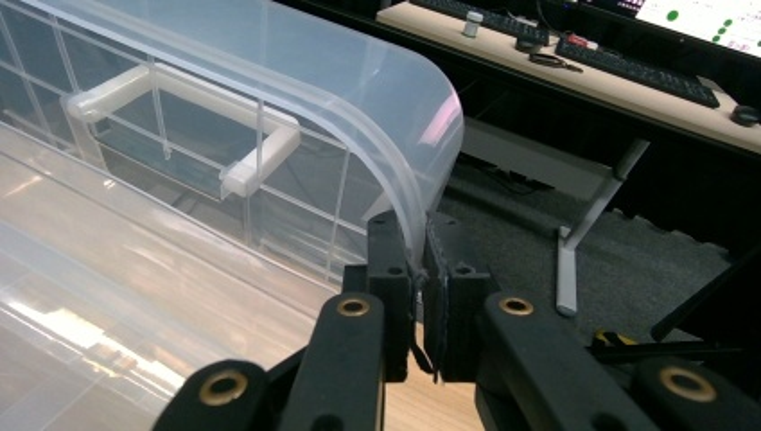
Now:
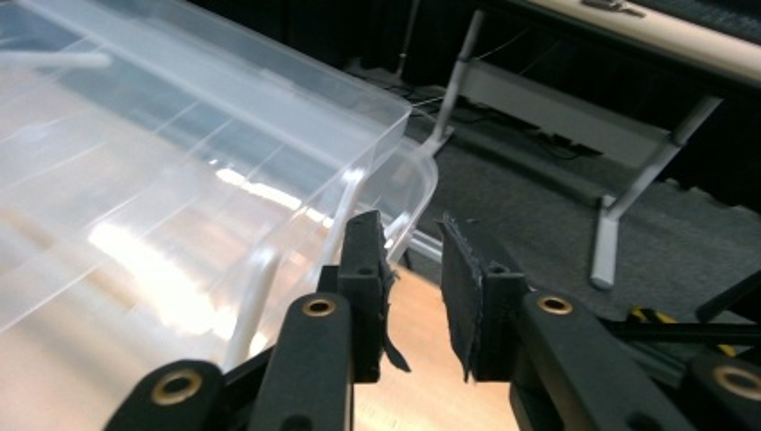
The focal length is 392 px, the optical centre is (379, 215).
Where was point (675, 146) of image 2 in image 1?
[618, 180]
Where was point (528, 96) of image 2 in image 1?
[485, 138]
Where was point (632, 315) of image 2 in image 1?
[596, 339]
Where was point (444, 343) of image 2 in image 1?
hidden
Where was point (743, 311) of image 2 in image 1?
[691, 329]
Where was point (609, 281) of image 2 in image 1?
[573, 308]
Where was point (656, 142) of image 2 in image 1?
[601, 177]
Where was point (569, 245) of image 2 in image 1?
[534, 275]
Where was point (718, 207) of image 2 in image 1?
[659, 233]
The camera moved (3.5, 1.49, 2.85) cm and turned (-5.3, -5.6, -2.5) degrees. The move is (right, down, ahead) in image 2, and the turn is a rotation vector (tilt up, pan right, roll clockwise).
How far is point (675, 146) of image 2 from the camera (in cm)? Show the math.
Same point in image 1: (618, 180)
Lens distortion: small
Corrected for the turn = (618, 180) rotated by (5.3, 5.6, 2.5) degrees = (680, 152)
Parallax in y = 152 - 146 = 6 px, too small to triangulate
Depth by eye: about 125.6 cm
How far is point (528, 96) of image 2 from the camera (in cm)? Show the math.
Same point in image 1: (485, 138)
Lens distortion: small
Corrected for the turn = (485, 138) rotated by (5.3, 5.6, 2.5) degrees = (535, 102)
Parallax in x = 535 - 528 = 7 px, too small to triangulate
Depth by eye: about 141.9 cm
